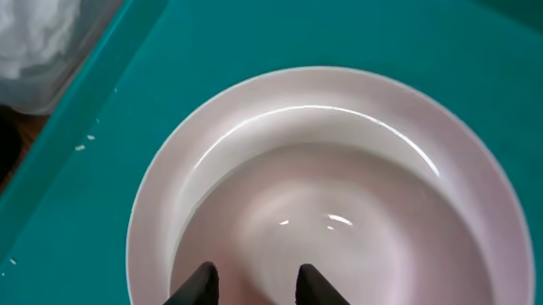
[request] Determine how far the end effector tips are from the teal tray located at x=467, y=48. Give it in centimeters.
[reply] 16.0 cm away.
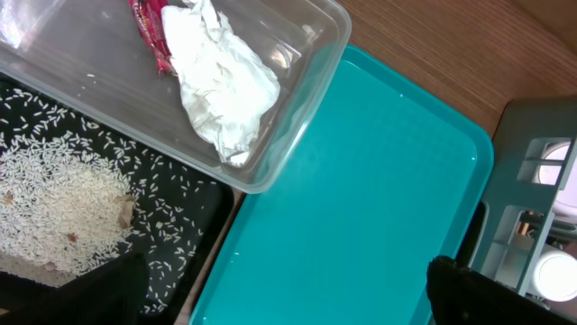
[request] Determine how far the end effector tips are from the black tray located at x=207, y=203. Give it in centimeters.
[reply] 25.8 cm away.
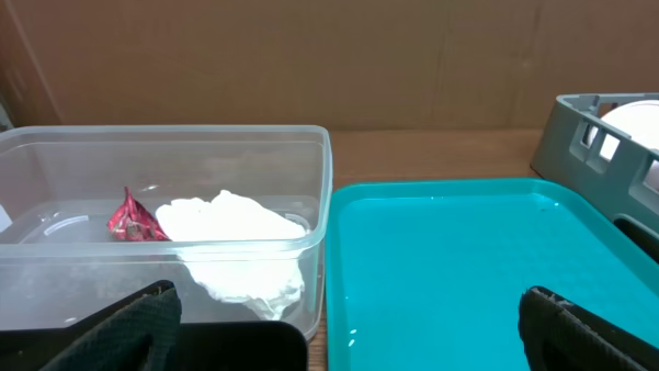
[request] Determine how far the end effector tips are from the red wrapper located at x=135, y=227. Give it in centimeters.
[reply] 29.0 cm away.
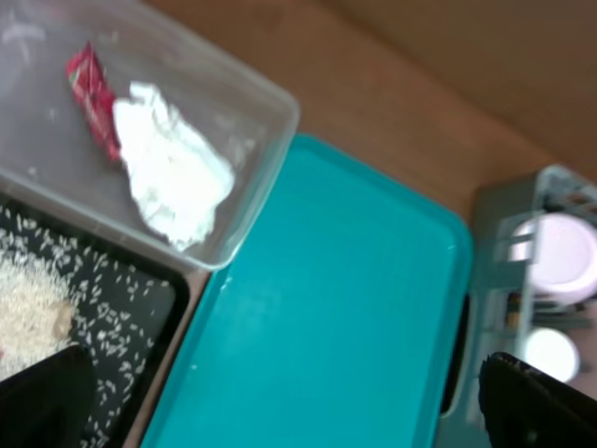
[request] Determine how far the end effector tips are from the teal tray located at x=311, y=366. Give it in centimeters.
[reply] 37.0 cm away.
